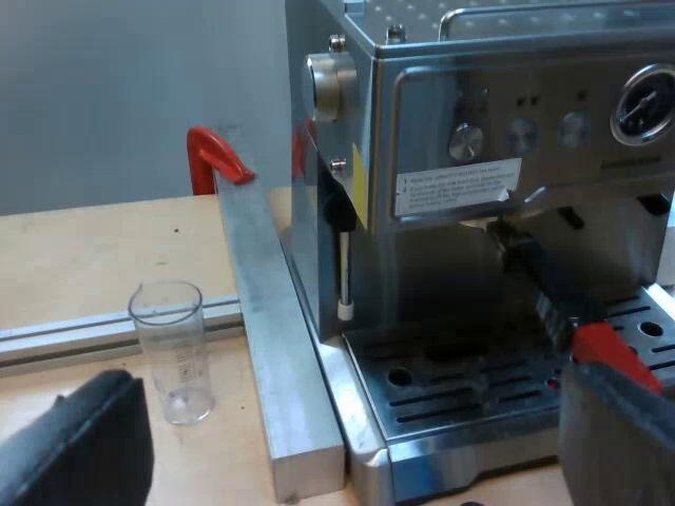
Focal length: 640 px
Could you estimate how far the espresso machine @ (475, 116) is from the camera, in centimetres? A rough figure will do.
The camera is 32 centimetres from the espresso machine @ (475, 116).
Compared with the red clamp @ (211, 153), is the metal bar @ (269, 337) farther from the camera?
no
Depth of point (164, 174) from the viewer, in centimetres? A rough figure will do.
That's 107 centimetres.
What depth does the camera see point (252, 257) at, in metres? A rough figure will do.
Close to 0.63 metres.
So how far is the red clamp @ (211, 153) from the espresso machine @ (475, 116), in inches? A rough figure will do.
About 21 inches apart.
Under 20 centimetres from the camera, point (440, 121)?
no
